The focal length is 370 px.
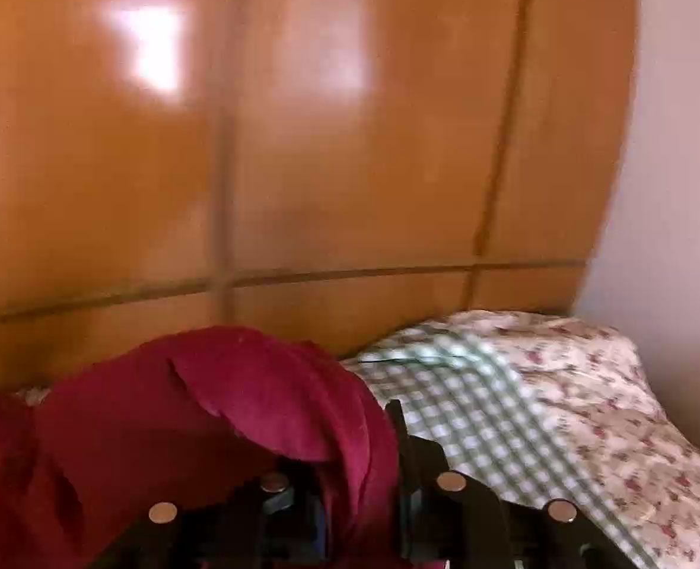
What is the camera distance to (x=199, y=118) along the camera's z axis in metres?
0.331

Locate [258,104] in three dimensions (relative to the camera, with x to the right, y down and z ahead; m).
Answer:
(-0.096, -0.194, 0.347)

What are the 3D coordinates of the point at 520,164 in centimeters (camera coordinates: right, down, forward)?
(27.1, -20.0, 52.0)

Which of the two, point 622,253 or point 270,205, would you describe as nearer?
point 270,205

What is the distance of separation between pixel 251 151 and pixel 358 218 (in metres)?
0.162

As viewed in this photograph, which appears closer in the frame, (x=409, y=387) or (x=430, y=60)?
(x=430, y=60)

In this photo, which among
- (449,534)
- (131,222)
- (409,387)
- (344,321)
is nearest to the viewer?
(449,534)

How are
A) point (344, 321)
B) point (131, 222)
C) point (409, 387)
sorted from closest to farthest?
1. point (131, 222)
2. point (409, 387)
3. point (344, 321)

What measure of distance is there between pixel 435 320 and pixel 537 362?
187 millimetres

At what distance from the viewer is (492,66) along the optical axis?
0.417 m

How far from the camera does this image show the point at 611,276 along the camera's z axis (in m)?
0.689

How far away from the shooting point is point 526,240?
610mm

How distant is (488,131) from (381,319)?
331 mm

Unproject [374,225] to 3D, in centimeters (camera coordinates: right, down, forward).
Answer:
(3.1, -7.9, 47.8)

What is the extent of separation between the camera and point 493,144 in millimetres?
483

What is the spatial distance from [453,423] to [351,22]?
1.623ft

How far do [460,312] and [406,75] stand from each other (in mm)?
410

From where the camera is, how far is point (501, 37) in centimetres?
39.6

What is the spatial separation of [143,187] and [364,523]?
38.7cm

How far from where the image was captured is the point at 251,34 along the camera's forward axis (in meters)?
0.302

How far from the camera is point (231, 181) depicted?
1.244 ft

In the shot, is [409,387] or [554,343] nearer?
[409,387]

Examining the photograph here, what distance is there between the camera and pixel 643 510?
0.291 meters
